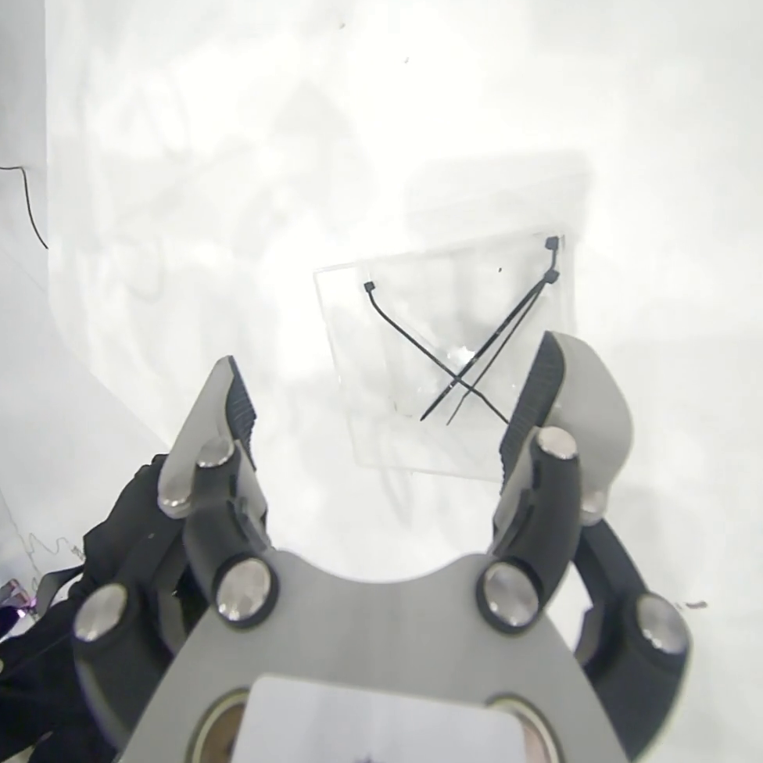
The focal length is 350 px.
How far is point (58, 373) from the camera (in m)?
1.786
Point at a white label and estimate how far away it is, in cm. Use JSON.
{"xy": [303, 731], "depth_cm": 4.5}
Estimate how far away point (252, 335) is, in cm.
21.8
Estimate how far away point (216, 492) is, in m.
0.076
